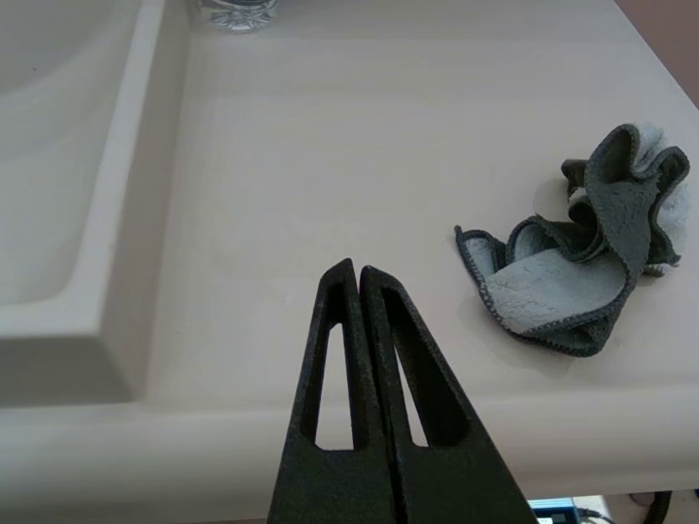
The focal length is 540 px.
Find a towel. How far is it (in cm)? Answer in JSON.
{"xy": [580, 250], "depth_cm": 26.6}
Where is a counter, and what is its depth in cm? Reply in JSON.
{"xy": [372, 126], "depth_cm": 37.2}
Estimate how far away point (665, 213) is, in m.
0.275
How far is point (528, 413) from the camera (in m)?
0.251
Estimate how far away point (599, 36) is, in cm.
44.6
